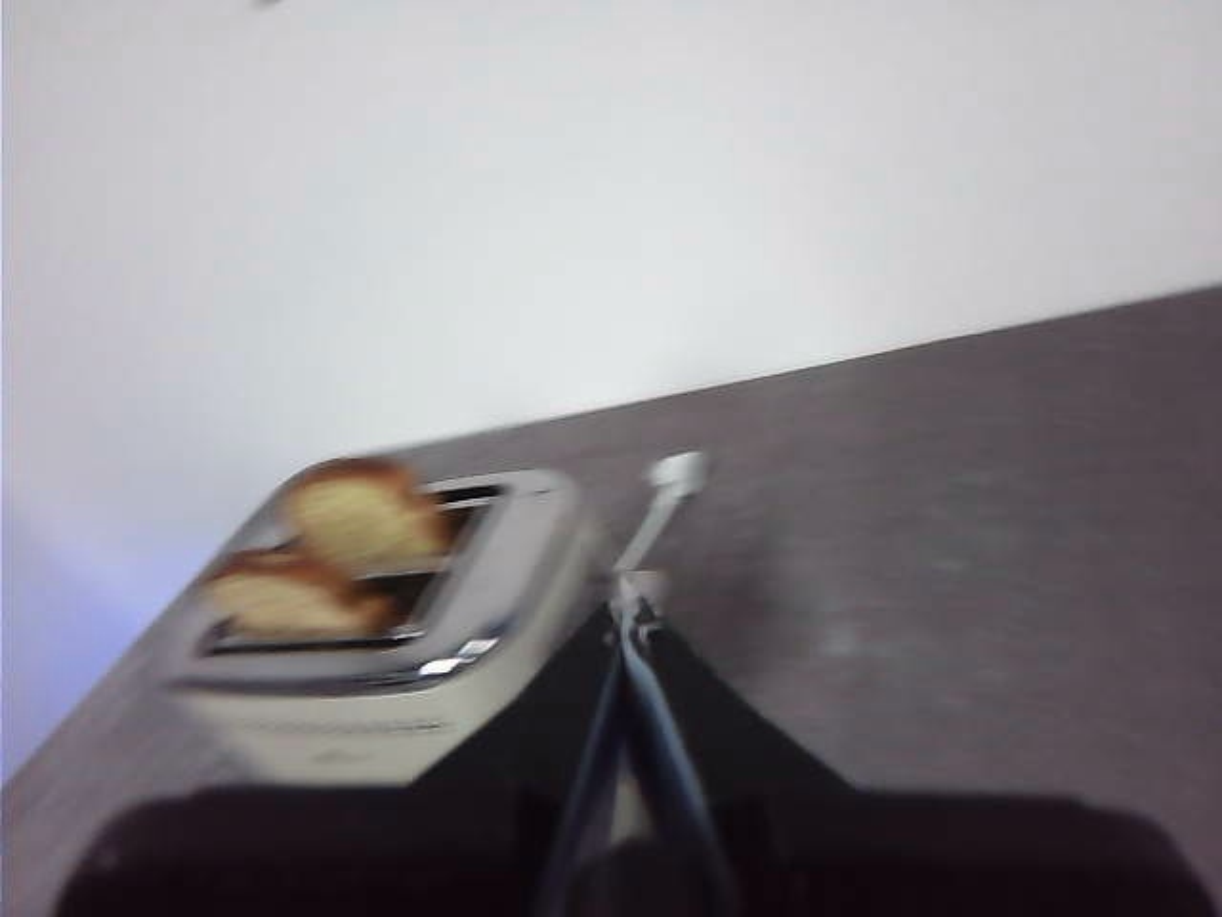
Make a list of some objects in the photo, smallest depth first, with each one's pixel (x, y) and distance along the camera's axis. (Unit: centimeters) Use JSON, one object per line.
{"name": "white toaster", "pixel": [526, 564], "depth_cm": 42.3}
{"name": "bread slice", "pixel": [260, 593], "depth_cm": 43.9}
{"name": "bread slice", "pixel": [359, 516], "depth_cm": 49.1}

